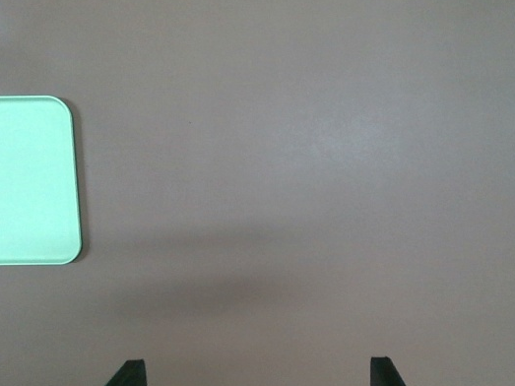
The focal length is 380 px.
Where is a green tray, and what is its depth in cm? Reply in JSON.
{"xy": [22, 191], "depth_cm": 60.7}
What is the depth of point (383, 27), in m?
0.577
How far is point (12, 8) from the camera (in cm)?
57.6
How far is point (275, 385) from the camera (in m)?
0.649
